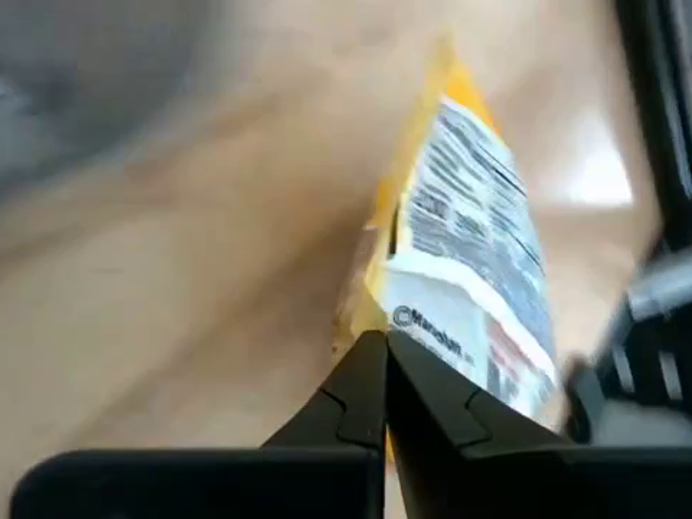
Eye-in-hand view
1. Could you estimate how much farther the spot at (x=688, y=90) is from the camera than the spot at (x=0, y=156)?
0.297 m
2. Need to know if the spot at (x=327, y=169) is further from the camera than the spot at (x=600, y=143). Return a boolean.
false
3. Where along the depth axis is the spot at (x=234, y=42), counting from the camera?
0.142 m
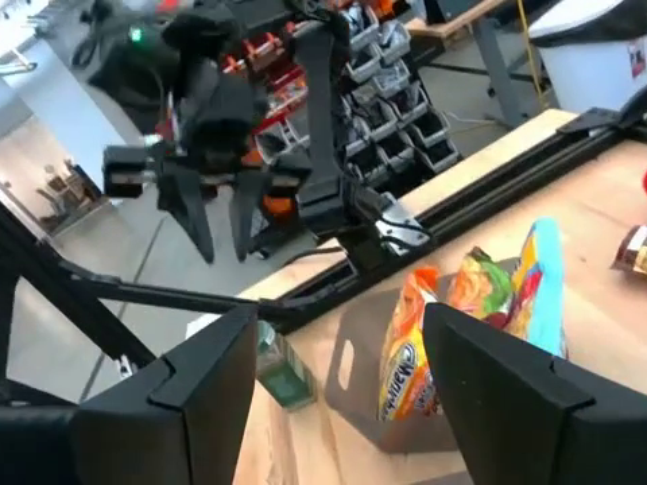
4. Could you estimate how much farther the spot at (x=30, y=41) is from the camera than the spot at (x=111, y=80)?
3.927 m
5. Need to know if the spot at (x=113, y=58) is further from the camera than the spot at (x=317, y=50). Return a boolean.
false
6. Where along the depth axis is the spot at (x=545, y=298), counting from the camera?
0.293 m
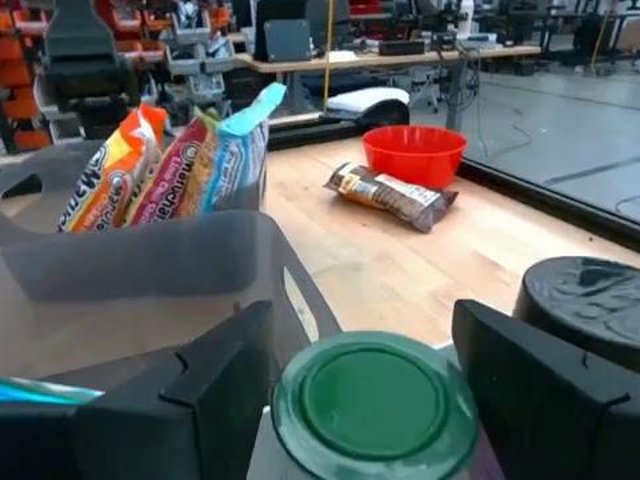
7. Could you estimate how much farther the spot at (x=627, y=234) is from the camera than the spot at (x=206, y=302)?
0.079 m
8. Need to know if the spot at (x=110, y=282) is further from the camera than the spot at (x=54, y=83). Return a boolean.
false
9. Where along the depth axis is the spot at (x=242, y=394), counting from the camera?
0.078 m
